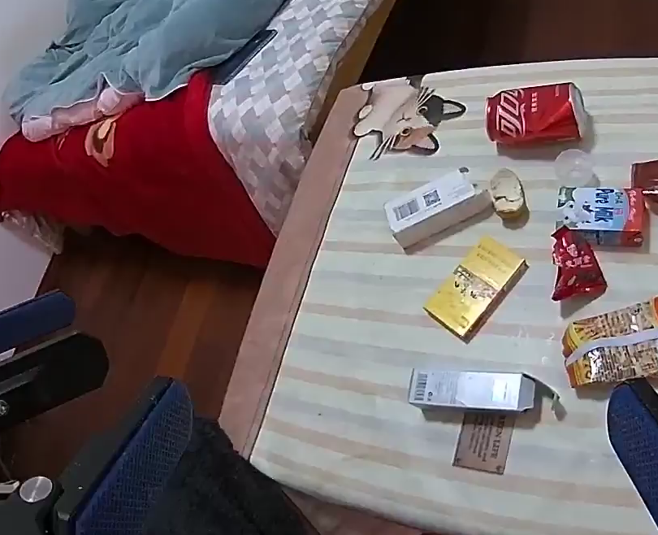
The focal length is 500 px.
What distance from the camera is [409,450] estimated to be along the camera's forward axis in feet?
1.477

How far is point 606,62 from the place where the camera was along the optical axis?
1.703 ft

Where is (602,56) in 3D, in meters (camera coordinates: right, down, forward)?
(0.674, -0.530, 1.045)

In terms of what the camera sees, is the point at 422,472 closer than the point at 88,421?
Yes

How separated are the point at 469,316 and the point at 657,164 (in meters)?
0.249

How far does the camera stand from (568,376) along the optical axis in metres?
0.401

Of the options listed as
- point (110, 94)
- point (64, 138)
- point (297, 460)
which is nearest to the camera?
point (297, 460)

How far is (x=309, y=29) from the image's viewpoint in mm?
820

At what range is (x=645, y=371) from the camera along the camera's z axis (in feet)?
1.135

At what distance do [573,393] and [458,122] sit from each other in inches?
14.21

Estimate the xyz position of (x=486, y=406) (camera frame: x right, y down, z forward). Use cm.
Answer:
(13.0, 11.8, 39.9)

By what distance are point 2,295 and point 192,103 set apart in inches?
57.66

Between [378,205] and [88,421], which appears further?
[88,421]

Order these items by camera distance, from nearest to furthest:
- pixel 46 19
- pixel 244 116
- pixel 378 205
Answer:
pixel 378 205 < pixel 244 116 < pixel 46 19

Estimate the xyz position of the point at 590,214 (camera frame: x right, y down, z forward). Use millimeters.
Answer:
(243, -48, 424)

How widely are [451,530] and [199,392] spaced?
2.910 ft

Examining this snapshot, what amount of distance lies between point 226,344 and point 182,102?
1.939 ft

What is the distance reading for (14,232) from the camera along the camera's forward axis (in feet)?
5.724

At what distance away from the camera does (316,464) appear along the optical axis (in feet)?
1.619

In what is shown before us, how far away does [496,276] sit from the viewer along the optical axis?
0.471 metres

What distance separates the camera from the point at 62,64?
1402 millimetres

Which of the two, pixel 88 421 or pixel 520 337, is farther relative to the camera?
pixel 88 421

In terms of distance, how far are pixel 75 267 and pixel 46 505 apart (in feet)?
6.365
